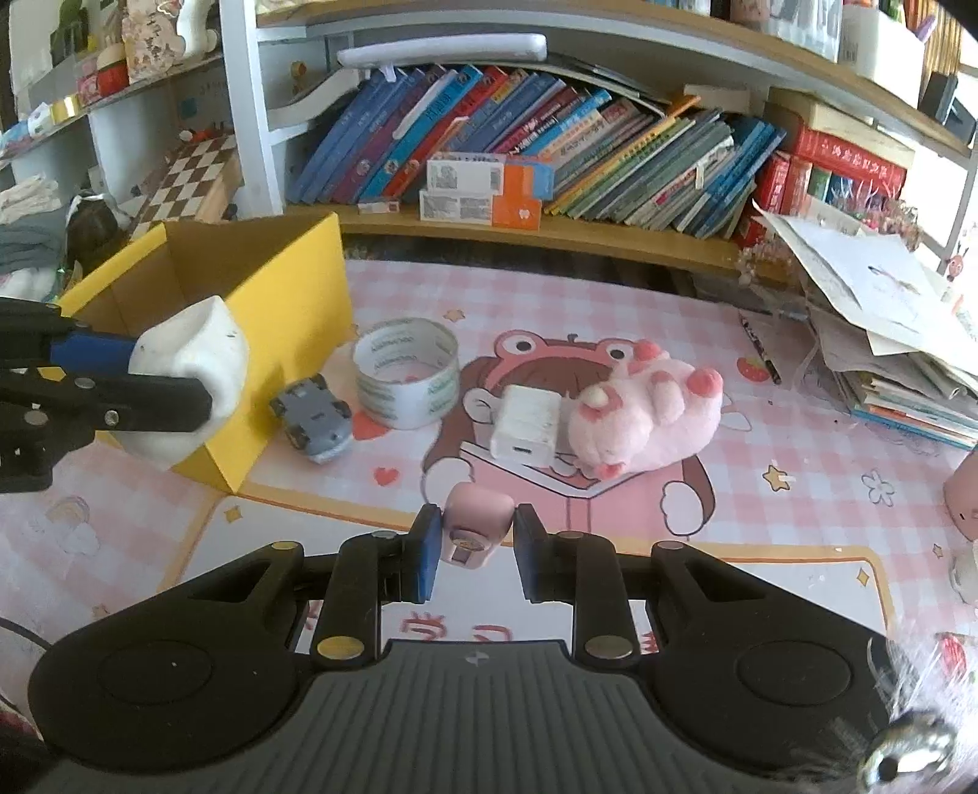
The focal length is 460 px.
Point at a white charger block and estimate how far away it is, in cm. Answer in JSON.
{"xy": [527, 422], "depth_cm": 30.3}
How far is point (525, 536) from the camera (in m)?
0.114
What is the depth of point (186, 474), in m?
0.292
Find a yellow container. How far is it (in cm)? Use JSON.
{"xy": [276, 271], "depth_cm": 29.4}
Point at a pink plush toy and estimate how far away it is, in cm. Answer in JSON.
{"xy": [653, 415], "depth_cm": 26.7}
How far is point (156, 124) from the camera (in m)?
0.613
